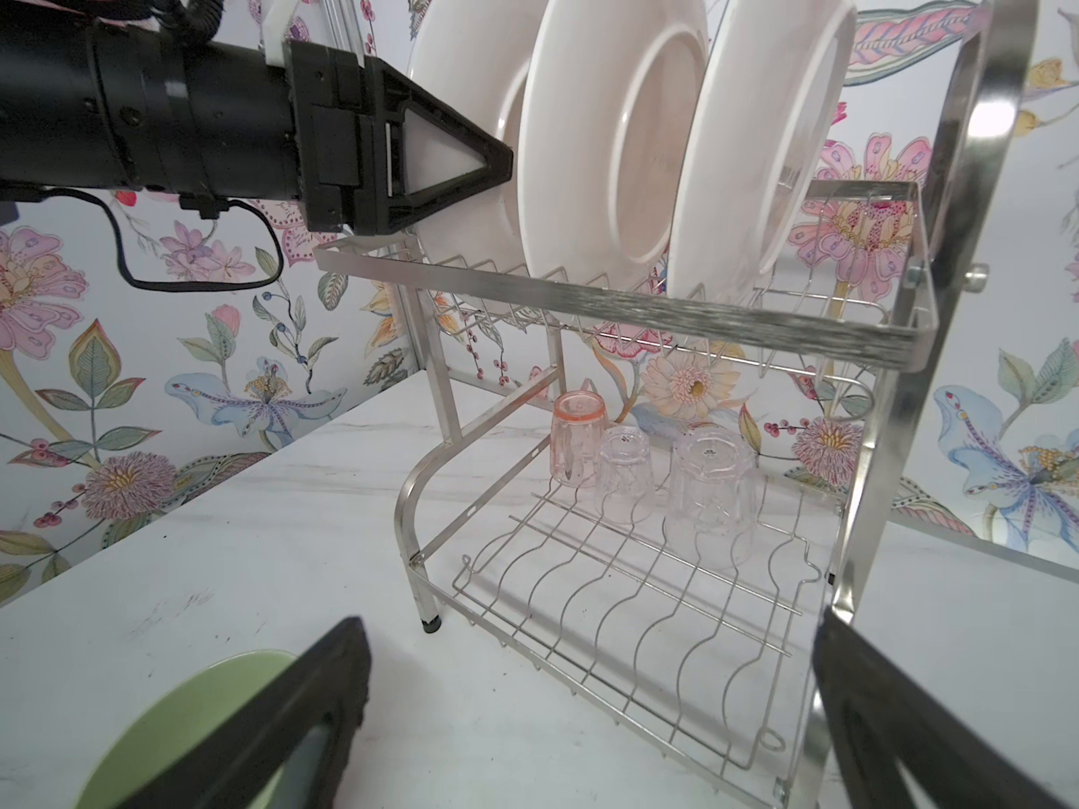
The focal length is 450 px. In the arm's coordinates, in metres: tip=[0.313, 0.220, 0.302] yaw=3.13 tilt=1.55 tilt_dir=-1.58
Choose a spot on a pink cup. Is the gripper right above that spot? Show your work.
Pink cup: pixel (577, 441)
Spot straight below the gripper: below the image
Error right in the image ≈ -0.015 m
Error up in the image ≈ 0.333 m
Image right, in the arm's axes = (cos(yaw), sin(yaw)) = (cos(3.13), sin(3.13)) = (-1.000, 0.012)
Image up, in the arm's axes = (-sin(yaw), cos(yaw)) = (-0.012, -1.000)
Move = error right × image right + error up × image up = -0.015 × (-1.000, 0.012) + 0.333 × (-0.012, -1.000) = (0.011, -0.333) m
Goal = tip + move = (0.313, 0.220) + (0.011, -0.333) = (0.324, -0.113) m
Length of the move = √(0.011² + (-0.333)²) = 0.333 m
Lined up (within 0.02 m)? 0.333 ≥ 0.02, so no
